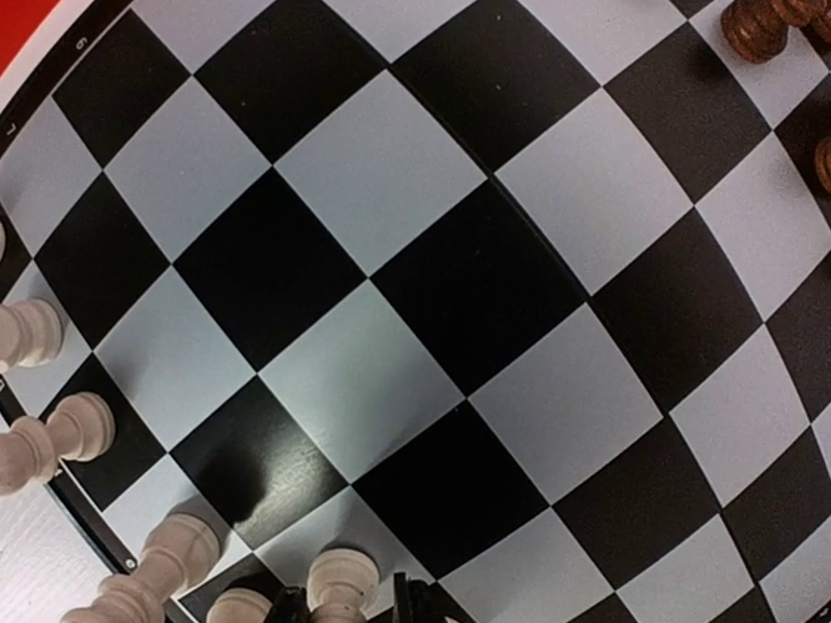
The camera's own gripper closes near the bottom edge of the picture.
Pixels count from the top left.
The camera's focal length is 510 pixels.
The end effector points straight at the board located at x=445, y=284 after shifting nineteen millimetres to the right and fifty-five millimetres up.
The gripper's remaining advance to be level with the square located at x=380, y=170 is forty-four millimetres.
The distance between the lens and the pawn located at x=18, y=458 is eighty-six millimetres.
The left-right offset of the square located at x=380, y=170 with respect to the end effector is six millimetres to the right.
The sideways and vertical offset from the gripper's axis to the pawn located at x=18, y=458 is sixty-seven millimetres to the left and thirty millimetres up.
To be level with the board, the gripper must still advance thirty-four millimetres.
